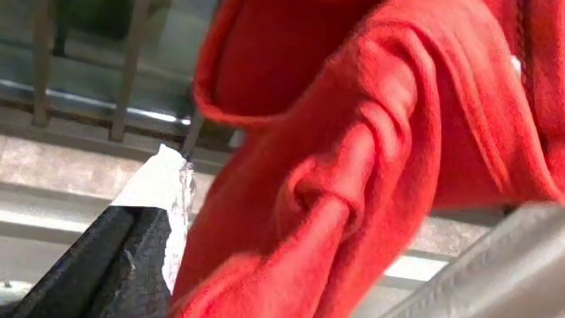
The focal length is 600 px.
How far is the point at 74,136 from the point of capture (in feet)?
3.720

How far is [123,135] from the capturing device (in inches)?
45.75

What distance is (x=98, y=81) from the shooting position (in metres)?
1.093

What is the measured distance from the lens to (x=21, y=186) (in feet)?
3.635

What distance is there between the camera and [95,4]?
36.67 inches

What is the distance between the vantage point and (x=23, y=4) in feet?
3.075

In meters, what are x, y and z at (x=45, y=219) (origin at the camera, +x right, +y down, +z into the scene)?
(-0.461, 0.122, 1.260)

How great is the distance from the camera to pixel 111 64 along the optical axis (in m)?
1.055

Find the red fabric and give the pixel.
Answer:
[373,160]

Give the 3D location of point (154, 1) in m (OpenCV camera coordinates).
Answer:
(-0.179, -0.224, 0.910)

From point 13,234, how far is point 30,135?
0.270 m

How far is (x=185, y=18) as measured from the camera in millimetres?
951
